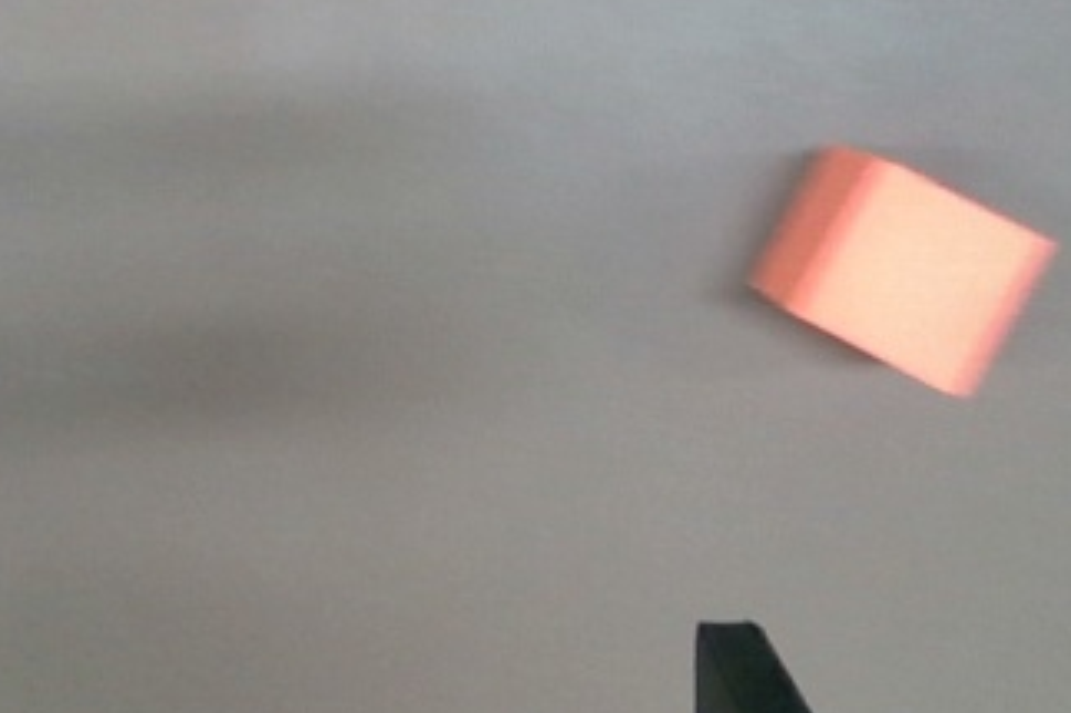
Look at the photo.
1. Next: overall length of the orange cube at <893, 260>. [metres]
Approx. 0.084 metres
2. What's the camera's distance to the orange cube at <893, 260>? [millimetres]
Approx. 420 millimetres
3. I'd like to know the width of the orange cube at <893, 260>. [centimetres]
Approx. 5.8 centimetres
